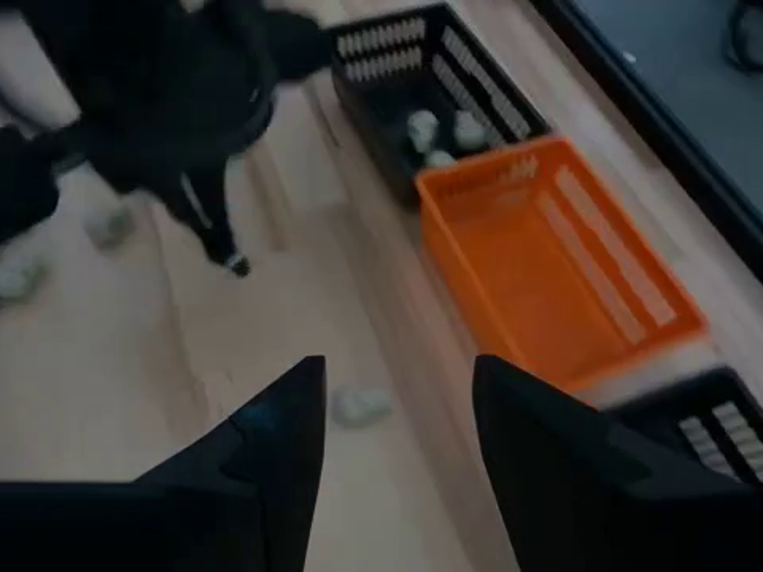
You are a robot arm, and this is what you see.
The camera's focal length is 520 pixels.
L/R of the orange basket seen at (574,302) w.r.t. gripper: right
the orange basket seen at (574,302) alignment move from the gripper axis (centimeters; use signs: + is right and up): 14, -7
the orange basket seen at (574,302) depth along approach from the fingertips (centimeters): 22
